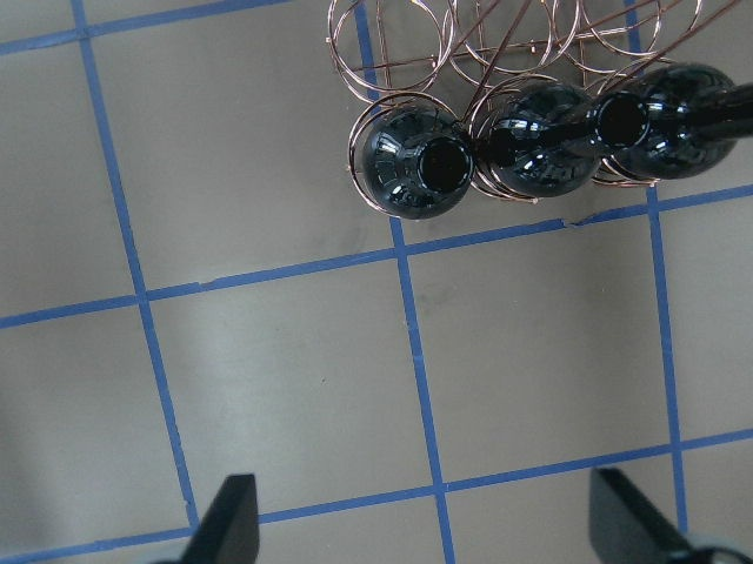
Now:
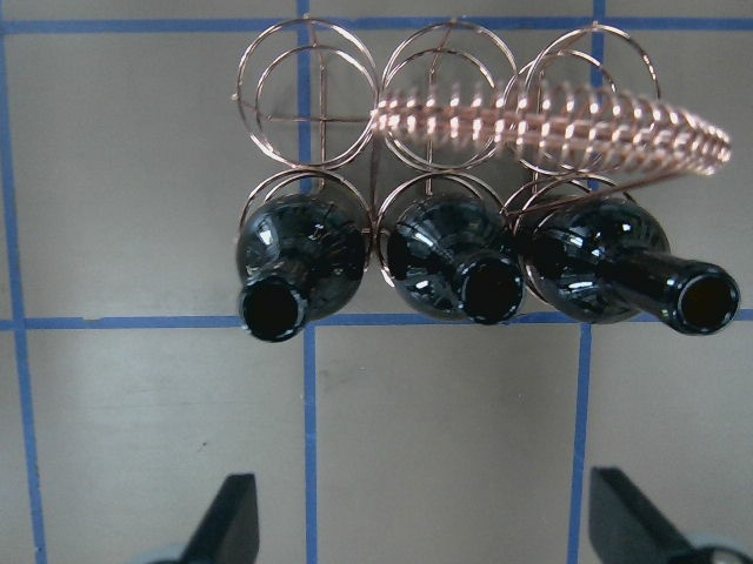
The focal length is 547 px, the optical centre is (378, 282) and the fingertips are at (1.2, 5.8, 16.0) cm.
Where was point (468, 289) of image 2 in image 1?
[603, 121]
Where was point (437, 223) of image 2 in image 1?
[532, 110]
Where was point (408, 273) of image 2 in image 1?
[516, 157]
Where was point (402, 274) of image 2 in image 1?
[511, 160]
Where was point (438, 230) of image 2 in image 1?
[536, 113]
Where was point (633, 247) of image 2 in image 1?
[711, 93]
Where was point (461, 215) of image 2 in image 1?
[552, 97]
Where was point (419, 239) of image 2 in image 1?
[519, 126]
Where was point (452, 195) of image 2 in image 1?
[536, 85]
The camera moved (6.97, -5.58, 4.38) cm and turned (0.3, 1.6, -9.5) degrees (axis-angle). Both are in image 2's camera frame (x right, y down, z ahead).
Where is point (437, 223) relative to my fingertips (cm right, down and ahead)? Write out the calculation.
Match in image 1: (532, 110)
Lens distortion: small
Without the rotation = (532, 110) rotated by (-0.3, -1.6, 9.5) degrees = (541, 141)
Parallax in x = 541 - 437 = 104 px
Pixels from centre = 541 - 378 = 163 px
Depth = (focal length × move right - pixels from centre × move ahead) / parallax = (547 × 6.97 - 163 × 4.38) / 104 = (3812.59 - 713.94) / 104 = 3098.65 / 104 = 29.8 cm
Right of the camera = (x - centre x) × depth / focal length = (437 - 378) × 29.8 / 547 = 3.2 cm
Down from the camera = (y - centre y) × depth / focal length = (223 - 282) × 29.8 / 547 = -3.2 cm
From the fingertips = (right, down, depth) - fingertips = (3.2, -3.2, 29.8) - (1.2, 5.8, 16.0) = (2.0, -9.0, 13.8) cm
Between the fingers? no
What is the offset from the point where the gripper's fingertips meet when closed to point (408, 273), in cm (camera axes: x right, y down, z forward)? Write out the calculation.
Match in image 1: (516, 157)
Lens distortion: small
Without the rotation = (516, 157) rotated by (-0.3, -1.6, 9.5) degrees = (518, 184)
Parallax in x = 518 - 408 = 110 px
Pixels from centre = 518 - 378 = 140 px
Depth = (focal length × move right - pixels from centre × move ahead) / parallax = (547 × 6.97 - 140 × 4.38) / 110 = (3812.59 - 613.2) / 110 = 3199.39 / 110 = 29.1 cm
Right of the camera = (x - centre x) × depth / focal length = (408 - 378) × 29.1 / 547 = 1.6 cm
Down from the camera = (y - centre y) × depth / focal length = (273 - 282) × 29.1 / 547 = -0.5 cm
From the fingertips = (right, down, depth) - fingertips = (1.6, -0.5, 29.1) - (1.2, 5.8, 16.0) = (0.4, -6.3, 13.1) cm
Between the fingers? no
